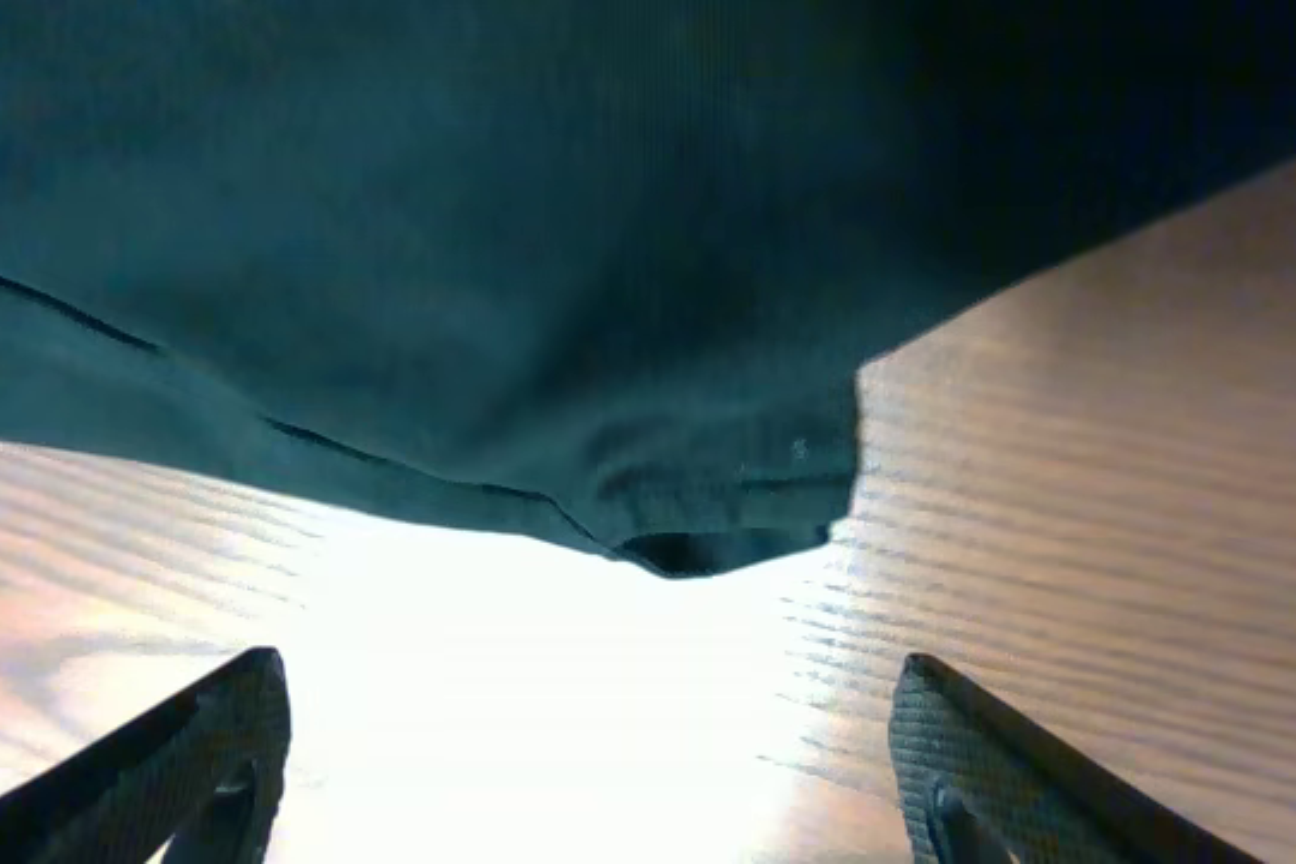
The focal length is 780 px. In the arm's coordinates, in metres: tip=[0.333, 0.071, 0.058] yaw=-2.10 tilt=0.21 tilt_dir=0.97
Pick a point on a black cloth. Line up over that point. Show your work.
Black cloth: at (445, 262)
Where the gripper would land: (661, 477)
Error right in the picture ≈ -0.040 m
Error up in the picture ≈ 0.040 m
Picture right, in the arm's axes = (cos(yaw), sin(yaw)) = (cos(-2.10), sin(-2.10)) = (-0.505, -0.863)
Picture up, in the arm's axes = (-sin(yaw), cos(yaw)) = (0.863, -0.505)
Move = error right × picture right + error up × picture up = -0.040 × (-0.505, -0.863) + 0.040 × (0.863, -0.505) = (0.055, 0.014) m
Target = tip + move = (0.333, 0.071) + (0.055, 0.014) = (0.388, 0.085) m
Length of the move = √(0.055² + 0.014²) = 0.057 m
Lined up before moving (within 0.02 m)? 0.057 ≥ 0.02, so no
